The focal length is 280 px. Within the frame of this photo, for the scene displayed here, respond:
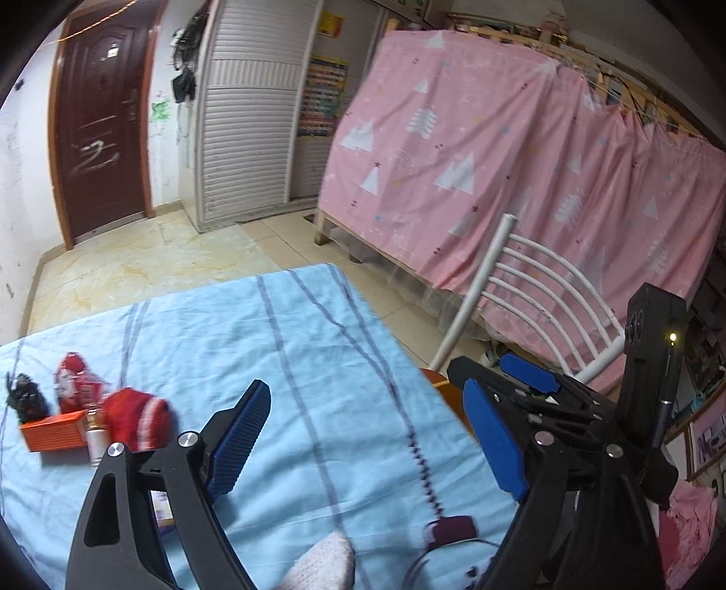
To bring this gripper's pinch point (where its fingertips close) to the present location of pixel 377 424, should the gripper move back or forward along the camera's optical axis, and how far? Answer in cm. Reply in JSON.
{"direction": "forward", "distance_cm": 8.6}

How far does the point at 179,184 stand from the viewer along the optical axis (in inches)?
69.24

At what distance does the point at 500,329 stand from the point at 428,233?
55.7 centimetres

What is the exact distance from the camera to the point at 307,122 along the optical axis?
175.5 cm

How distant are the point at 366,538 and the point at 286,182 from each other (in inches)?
88.52

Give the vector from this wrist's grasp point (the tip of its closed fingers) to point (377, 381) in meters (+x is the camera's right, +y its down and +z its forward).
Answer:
(0.012, 0.031, 0.121)

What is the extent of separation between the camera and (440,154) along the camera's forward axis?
45.14 inches

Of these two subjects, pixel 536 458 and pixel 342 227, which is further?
pixel 342 227

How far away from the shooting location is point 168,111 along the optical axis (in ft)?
4.30

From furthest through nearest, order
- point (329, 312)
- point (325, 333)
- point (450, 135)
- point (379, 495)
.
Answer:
point (450, 135) → point (329, 312) → point (325, 333) → point (379, 495)

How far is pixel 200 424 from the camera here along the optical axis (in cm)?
17.9

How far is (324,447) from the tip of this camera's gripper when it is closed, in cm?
9.7

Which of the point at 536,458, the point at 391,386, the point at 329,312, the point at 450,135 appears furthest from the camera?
the point at 450,135

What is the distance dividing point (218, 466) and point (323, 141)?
2400mm

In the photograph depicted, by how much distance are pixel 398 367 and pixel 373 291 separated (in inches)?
52.95

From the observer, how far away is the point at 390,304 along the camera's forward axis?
154.1cm

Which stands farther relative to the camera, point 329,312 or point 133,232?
point 133,232

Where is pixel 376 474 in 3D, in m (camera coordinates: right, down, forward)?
(0.009, 0.124, 0.183)

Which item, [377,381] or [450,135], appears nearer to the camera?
[377,381]

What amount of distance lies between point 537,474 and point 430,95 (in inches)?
59.52

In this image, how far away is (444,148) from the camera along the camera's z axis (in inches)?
44.43

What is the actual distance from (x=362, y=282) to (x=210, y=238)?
1.11m

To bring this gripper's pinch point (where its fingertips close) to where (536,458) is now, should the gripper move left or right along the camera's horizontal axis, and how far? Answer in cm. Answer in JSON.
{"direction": "right", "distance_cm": 5.1}

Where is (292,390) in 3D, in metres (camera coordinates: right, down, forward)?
(-0.062, 0.069, 0.226)

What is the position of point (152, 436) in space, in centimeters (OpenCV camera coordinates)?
(-15.1, 9.0, 14.0)

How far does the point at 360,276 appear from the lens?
5.511 feet

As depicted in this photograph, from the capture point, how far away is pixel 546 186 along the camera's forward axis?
915 mm
